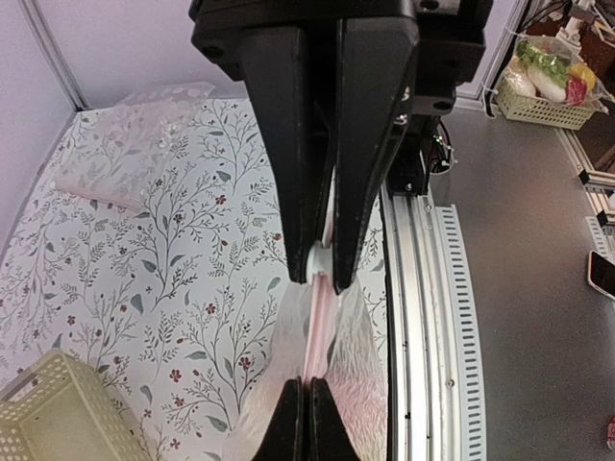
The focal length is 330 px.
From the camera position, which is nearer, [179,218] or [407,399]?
[407,399]

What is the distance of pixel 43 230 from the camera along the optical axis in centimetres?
48.7

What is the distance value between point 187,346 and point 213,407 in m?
0.089

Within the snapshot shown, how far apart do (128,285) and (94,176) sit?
0.259 metres

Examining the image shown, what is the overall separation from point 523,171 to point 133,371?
30.34 inches

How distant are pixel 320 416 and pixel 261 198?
18.29 inches

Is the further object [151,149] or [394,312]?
[151,149]

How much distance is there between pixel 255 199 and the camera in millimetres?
519

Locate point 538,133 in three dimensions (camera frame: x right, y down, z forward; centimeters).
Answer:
(55.9, -22.0, 62.4)

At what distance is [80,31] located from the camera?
527mm

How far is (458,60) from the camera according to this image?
95 mm

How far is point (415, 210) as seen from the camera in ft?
1.669

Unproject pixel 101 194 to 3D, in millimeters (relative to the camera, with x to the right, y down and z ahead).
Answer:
(-371, -58, 519)

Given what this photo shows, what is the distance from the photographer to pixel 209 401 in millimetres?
363

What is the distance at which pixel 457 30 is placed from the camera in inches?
3.31

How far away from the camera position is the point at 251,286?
0.444 metres

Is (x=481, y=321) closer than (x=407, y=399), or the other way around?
(x=407, y=399)

